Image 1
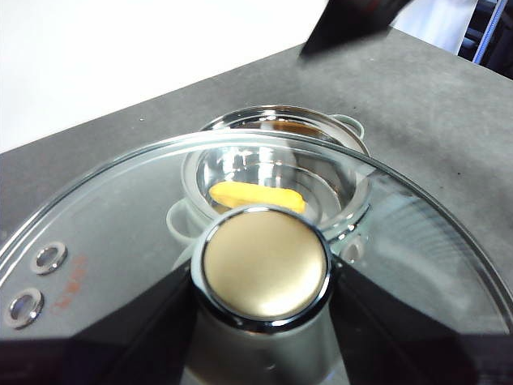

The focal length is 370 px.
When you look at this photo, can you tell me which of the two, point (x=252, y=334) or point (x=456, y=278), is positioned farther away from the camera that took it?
Point (x=456, y=278)
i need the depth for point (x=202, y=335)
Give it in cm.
About 11.5 cm
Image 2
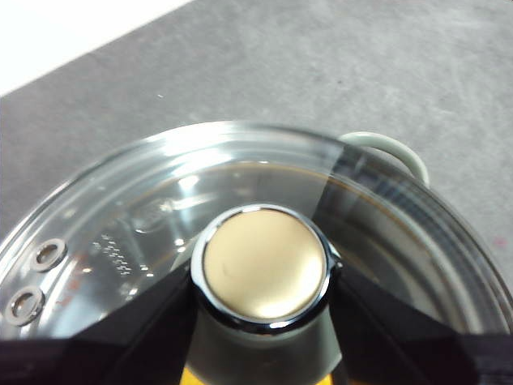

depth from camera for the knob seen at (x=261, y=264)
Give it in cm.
About 10.9 cm
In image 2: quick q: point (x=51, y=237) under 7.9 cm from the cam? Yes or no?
No
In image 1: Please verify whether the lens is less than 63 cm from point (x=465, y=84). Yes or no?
No
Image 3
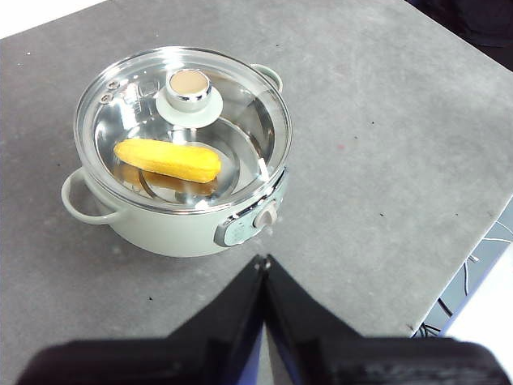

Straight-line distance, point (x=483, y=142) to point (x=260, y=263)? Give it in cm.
About 67.4 cm
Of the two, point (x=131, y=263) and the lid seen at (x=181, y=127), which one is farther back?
Point (x=131, y=263)
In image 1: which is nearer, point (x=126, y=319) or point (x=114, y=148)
Point (x=126, y=319)
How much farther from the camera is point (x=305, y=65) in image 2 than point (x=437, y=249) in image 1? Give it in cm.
30.4 cm
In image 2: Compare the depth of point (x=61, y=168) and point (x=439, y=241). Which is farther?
Point (x=61, y=168)
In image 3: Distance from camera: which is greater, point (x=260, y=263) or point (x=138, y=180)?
Point (x=138, y=180)
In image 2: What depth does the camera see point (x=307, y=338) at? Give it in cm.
About 11.3 cm
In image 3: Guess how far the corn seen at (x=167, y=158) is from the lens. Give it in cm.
About 45.1 cm
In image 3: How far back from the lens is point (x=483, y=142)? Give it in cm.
About 65.1 cm
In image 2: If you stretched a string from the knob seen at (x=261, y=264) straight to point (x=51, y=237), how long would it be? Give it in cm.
About 13.3 cm
